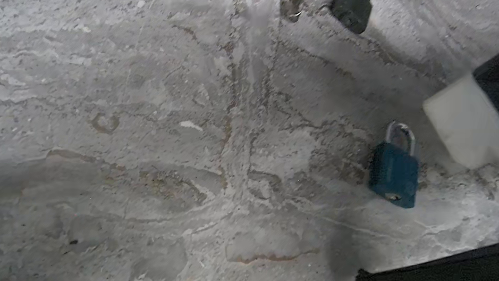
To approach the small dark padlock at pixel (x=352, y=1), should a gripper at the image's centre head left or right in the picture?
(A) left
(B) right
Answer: B
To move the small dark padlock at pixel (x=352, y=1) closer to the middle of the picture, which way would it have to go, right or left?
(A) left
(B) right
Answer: A
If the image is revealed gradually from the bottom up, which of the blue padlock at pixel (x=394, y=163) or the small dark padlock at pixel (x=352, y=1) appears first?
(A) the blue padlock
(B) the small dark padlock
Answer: A
